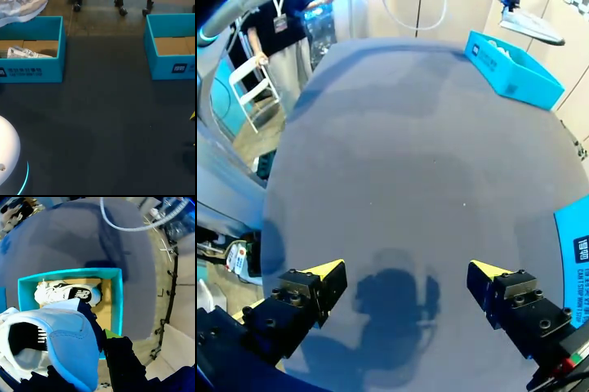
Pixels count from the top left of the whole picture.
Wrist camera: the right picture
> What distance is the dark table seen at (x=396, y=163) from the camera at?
31.6 cm
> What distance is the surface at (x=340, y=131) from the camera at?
35.2 cm
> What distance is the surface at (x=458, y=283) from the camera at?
23.6 cm
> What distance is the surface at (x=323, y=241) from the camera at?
26.6 cm
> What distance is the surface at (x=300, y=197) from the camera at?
29.6 cm
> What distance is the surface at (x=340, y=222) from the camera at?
27.8 cm
